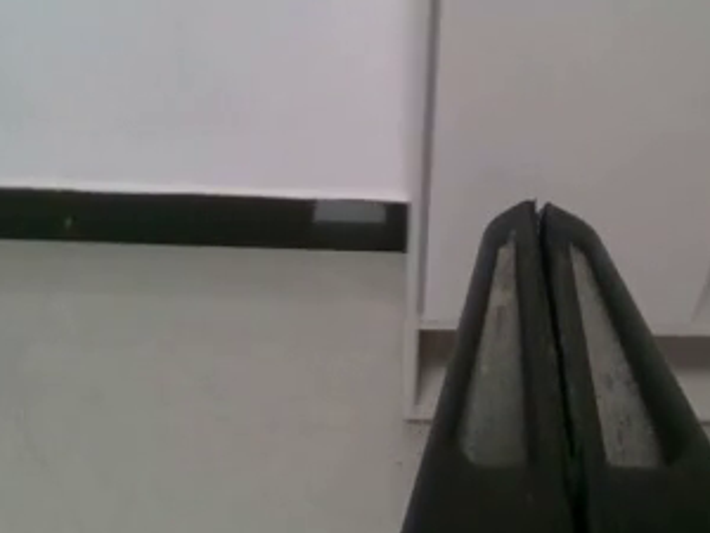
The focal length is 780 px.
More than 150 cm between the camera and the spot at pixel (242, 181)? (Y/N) N
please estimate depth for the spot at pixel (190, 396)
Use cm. 80.0 cm
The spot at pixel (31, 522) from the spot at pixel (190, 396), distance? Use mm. 172 mm
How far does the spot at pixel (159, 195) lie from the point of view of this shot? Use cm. 91.1 cm
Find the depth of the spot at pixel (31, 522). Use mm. 713 mm
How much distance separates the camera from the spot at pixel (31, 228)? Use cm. 94.7 cm
